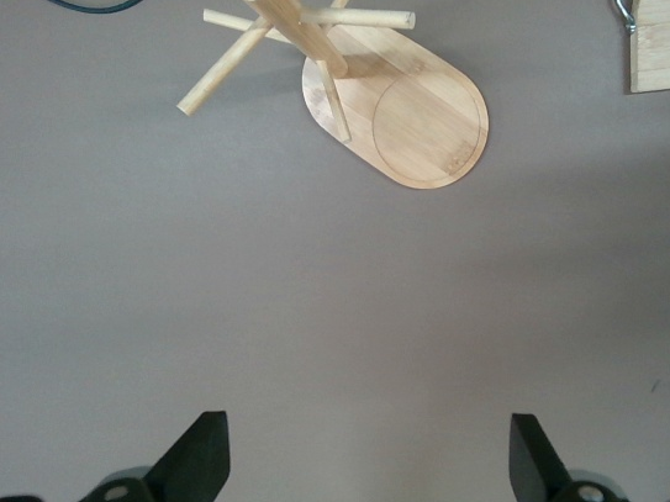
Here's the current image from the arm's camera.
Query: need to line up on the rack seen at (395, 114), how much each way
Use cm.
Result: 0.6 centimeters right and 19.2 centimeters up
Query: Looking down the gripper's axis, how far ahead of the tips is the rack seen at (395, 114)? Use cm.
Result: 38.4 centimeters
